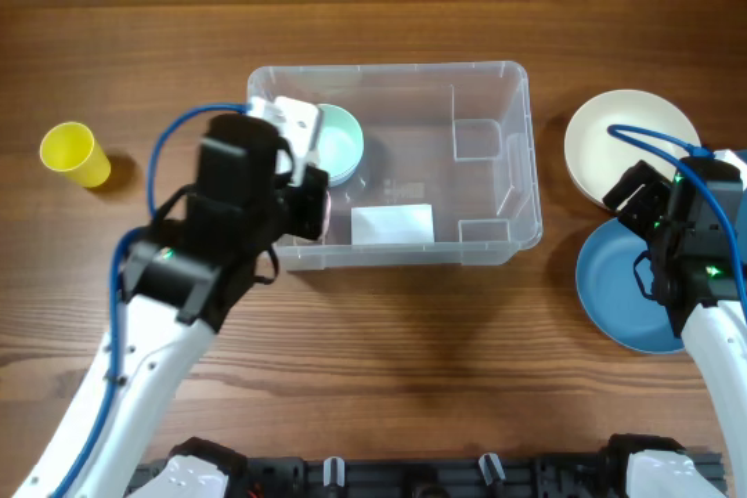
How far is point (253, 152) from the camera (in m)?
0.49
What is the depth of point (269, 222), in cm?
55.3
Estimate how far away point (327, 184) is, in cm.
60.8
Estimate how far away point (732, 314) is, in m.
0.53
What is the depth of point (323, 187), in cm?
60.0
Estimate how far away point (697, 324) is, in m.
0.55
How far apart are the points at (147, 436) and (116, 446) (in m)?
0.04
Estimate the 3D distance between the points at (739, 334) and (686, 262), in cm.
8.4
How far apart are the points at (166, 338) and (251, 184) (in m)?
0.14
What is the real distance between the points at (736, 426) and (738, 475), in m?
0.04
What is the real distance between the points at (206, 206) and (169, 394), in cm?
14.4
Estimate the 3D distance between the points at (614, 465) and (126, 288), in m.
0.55
